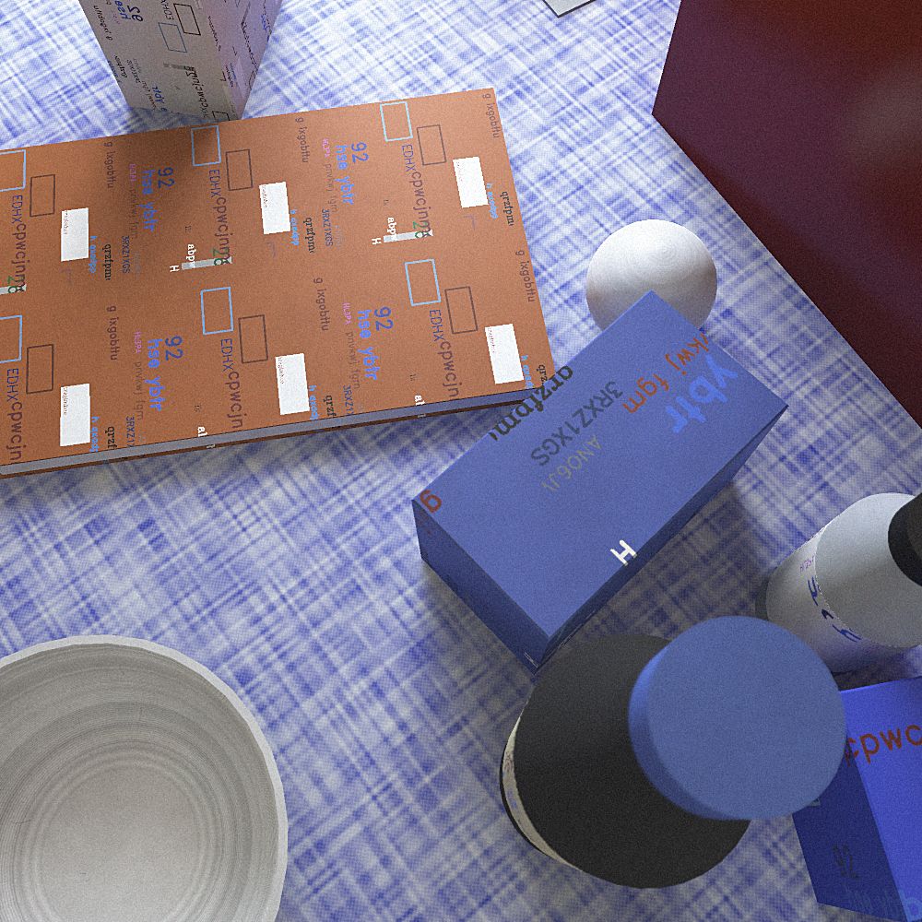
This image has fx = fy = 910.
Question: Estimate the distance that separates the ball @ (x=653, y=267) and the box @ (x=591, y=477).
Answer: 10.7 centimetres

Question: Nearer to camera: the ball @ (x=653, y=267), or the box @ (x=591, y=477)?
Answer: the box

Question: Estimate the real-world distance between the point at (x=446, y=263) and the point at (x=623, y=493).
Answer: 16.2 centimetres

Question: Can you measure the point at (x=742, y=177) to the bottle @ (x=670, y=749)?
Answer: 35.8 centimetres

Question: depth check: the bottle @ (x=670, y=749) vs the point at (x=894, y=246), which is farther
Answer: the point at (x=894, y=246)

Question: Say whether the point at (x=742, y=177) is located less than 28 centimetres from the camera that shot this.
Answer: nope

